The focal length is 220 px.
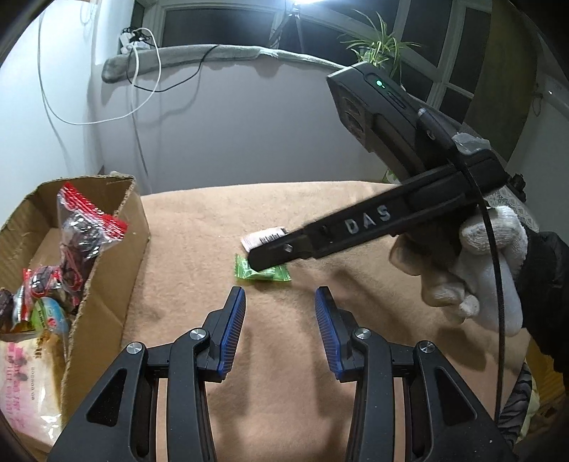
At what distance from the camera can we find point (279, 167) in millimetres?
713

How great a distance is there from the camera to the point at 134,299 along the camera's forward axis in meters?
0.139

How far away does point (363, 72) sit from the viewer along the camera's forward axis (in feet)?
0.306

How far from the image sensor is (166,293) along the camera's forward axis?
0.151 meters

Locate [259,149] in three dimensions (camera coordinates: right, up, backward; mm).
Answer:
(-67, 269, -646)

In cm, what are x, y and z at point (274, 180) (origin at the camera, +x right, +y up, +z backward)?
(-2.0, 19.4, -74.7)

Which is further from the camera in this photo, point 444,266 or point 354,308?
point 354,308

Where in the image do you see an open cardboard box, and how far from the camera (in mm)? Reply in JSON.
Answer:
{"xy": [106, 284], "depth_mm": 98}

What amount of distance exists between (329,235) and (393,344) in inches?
2.30

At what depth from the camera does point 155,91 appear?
1.289 ft

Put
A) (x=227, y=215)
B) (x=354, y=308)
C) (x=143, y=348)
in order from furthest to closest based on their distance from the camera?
1. (x=227, y=215)
2. (x=354, y=308)
3. (x=143, y=348)

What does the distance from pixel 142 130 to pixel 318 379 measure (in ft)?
2.186

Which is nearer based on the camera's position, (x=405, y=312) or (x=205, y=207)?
(x=405, y=312)

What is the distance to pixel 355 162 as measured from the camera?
80.0cm

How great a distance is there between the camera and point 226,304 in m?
0.102

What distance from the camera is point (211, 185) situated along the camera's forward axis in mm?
679

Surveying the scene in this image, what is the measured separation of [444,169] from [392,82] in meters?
0.059

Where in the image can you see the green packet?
[267,274]

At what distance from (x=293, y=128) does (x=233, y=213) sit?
0.514 metres
